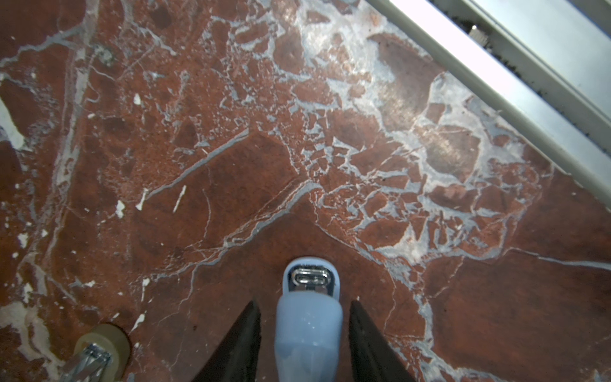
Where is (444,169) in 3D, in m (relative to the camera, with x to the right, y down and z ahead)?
(0.064, -0.009, 0.098)

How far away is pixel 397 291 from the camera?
0.108m

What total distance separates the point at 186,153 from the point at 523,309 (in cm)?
18.1

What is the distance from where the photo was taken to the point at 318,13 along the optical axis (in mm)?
94

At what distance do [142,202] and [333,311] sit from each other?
110 millimetres

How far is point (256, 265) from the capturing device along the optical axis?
0.373 ft

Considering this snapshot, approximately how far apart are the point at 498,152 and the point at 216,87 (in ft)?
0.434

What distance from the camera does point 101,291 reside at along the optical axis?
0.126 m

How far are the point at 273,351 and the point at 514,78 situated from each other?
6.70 inches

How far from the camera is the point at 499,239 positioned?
0.100 m

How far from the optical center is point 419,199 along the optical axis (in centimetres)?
10.1

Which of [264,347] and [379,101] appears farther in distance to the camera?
[264,347]

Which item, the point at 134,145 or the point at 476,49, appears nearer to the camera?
the point at 476,49

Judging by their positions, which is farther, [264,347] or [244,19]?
[264,347]

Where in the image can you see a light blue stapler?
[307,324]

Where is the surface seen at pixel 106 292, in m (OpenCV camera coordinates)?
(-0.116, 0.056, 0.125)

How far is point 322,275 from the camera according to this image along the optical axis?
105mm

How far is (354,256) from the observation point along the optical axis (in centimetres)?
10.8
